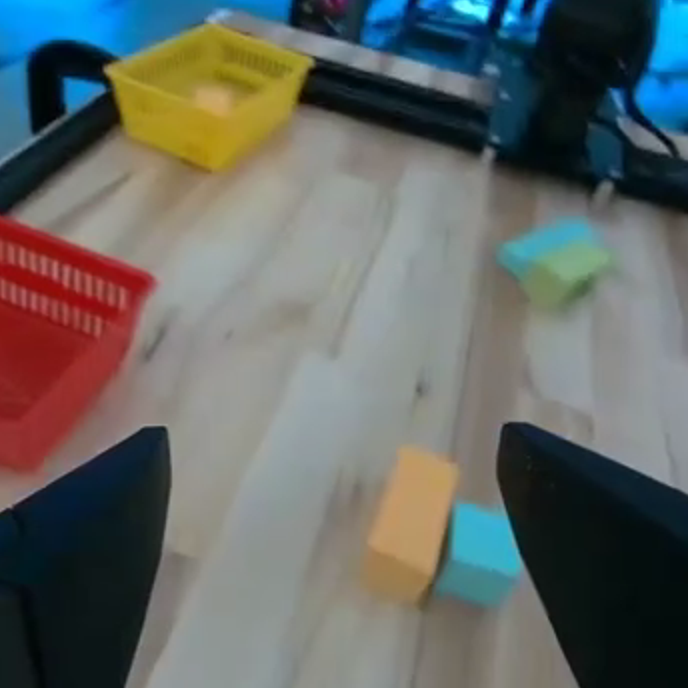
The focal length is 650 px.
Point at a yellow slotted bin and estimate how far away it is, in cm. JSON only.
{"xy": [195, 125], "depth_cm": 49.5}
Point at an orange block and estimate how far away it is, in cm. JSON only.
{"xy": [413, 519], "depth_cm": 28.5}
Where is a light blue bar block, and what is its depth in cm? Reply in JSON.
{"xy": [479, 573], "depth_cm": 27.4}
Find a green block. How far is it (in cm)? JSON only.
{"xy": [559, 279], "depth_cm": 43.8}
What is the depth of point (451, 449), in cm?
35.4
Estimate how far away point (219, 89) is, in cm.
61.3
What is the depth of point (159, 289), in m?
0.414
